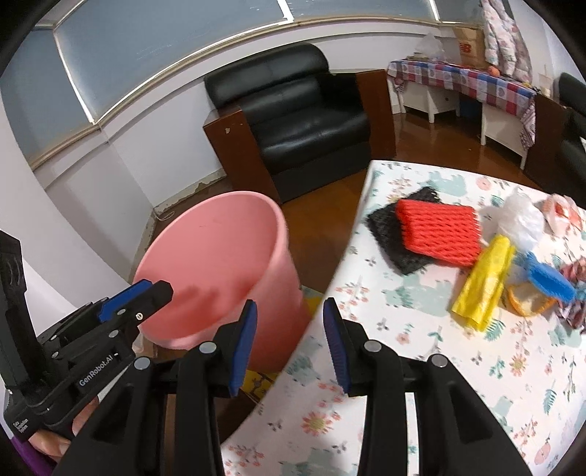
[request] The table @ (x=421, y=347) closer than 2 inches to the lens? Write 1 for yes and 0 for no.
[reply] 0
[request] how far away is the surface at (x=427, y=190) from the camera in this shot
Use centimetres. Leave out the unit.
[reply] 22
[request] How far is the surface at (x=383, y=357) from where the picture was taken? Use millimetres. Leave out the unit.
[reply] 67
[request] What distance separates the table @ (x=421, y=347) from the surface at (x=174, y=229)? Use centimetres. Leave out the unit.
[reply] 35
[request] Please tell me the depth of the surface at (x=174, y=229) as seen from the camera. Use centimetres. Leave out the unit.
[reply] 32
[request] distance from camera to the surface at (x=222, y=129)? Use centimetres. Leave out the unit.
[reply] 81
